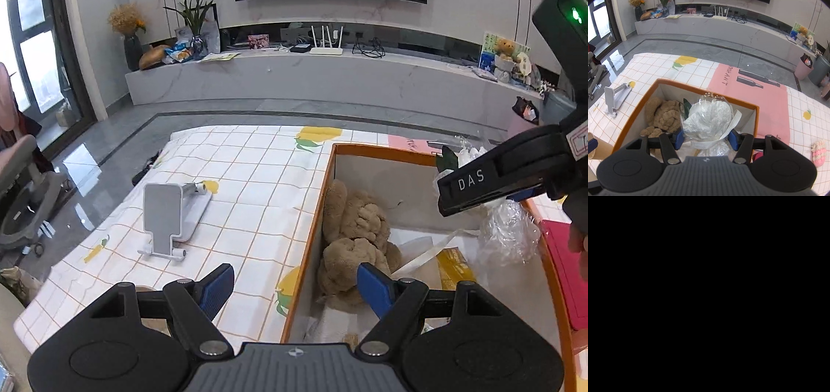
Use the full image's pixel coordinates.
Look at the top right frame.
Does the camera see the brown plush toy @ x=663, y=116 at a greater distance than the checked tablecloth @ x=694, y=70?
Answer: no
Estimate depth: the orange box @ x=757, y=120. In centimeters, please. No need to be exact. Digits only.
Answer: 17
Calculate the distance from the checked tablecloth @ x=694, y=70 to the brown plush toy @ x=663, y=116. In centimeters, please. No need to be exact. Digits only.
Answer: 23
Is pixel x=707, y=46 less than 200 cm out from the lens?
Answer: yes
